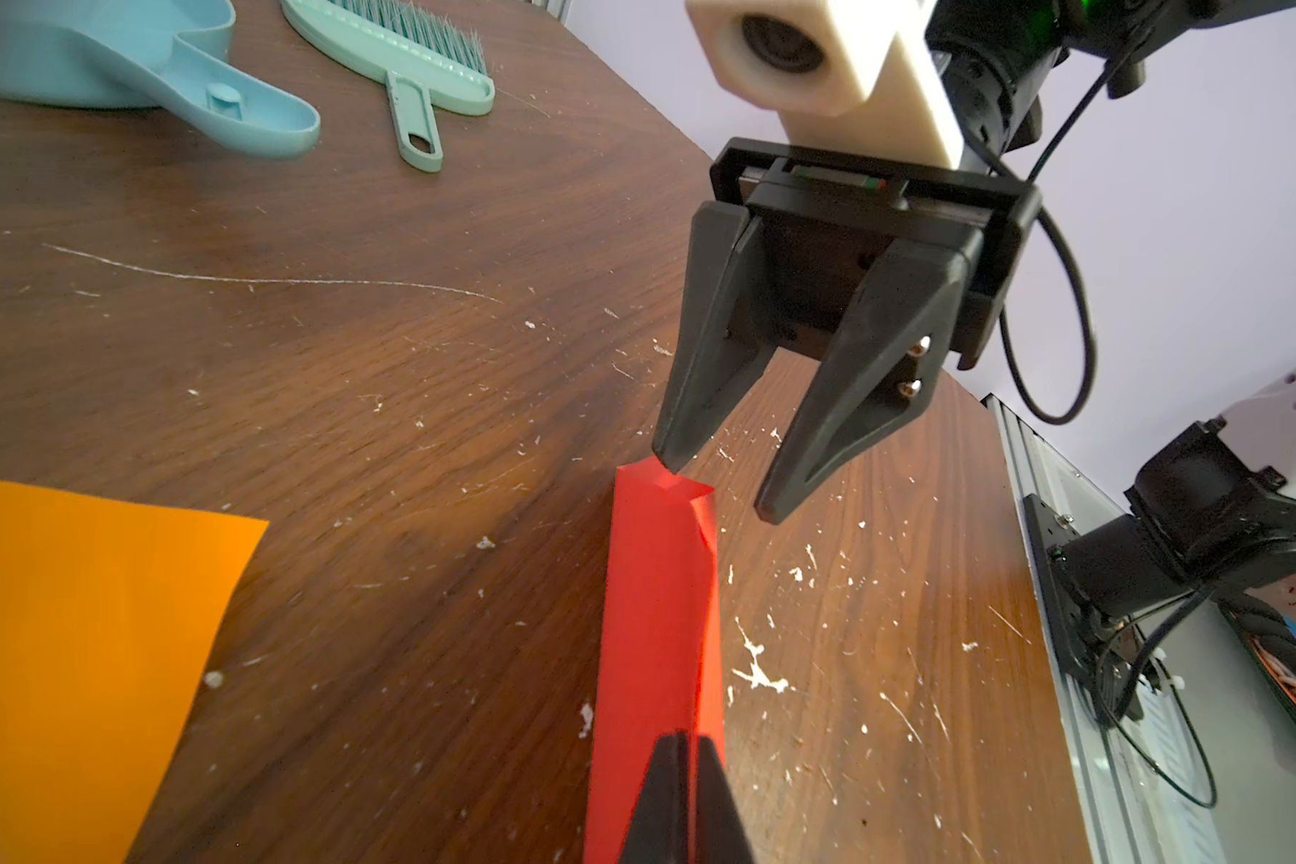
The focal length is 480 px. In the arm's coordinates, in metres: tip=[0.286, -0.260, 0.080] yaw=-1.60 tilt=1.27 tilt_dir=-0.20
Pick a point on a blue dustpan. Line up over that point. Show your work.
Blue dustpan: at (151, 60)
Spot straight below the gripper: (574, 810)
Error right in the picture ≈ -0.193 m
Error up in the picture ≈ 0.182 m
Picture right, in the arm's axes = (cos(yaw), sin(yaw)) = (cos(-1.60), sin(-1.60)) = (-0.029, -1.000)
Picture up, in the arm's axes = (-sin(yaw), cos(yaw)) = (1.000, -0.029)
Move = error right × picture right + error up × picture up = -0.193 × (-0.029, -1.000) + 0.182 × (1.000, -0.029) = (0.188, 0.188) m
Goal = tip + move = (0.286, -0.260) + (0.188, 0.188) = (0.474, -0.072) m
Length of the move = √(0.188² + 0.188²) = 0.266 m
Lined up to begin with (within 0.02 m)? 0.266 ≥ 0.02, so no
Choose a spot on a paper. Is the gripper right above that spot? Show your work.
Paper: at (108, 577)
Spot straight below the gripper: (574, 810)
Error right in the picture ≈ -0.123 m
Error up in the picture ≈ 0.034 m
Picture right, in the arm's axes = (cos(yaw), sin(yaw)) = (cos(-1.60), sin(-1.60)) = (-0.029, -1.000)
Picture up, in the arm's axes = (-sin(yaw), cos(yaw)) = (1.000, -0.029)
Move = error right × picture right + error up × picture up = -0.123 × (-0.029, -1.000) + 0.034 × (1.000, -0.029) = (0.038, 0.122) m
Goal = tip + move = (0.286, -0.260) + (0.038, 0.122) = (0.324, -0.138) m
Length of the move = √(0.038² + 0.122²) = 0.128 m
Lined up (within 0.02 m)? 0.128 ≥ 0.02, so no
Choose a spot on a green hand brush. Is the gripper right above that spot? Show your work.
Green hand brush: at (382, 37)
Spot straight below the gripper: (574, 810)
Error right in the picture ≈ -0.190 m
Error up in the picture ≈ 0.367 m
Picture right, in the arm's axes = (cos(yaw), sin(yaw)) = (cos(-1.60), sin(-1.60)) = (-0.029, -1.000)
Picture up, in the arm's axes = (-sin(yaw), cos(yaw)) = (1.000, -0.029)
Move = error right × picture right + error up × picture up = -0.190 × (-0.029, -1.000) + 0.367 × (1.000, -0.029) = (0.373, 0.179) m
Goal = tip + move = (0.286, -0.260) + (0.373, 0.179) = (0.659, -0.081) m
Length of the move = √(0.373² + 0.179²) = 0.414 m
Lined up (within 0.02 m)? 0.414 ≥ 0.02, so no
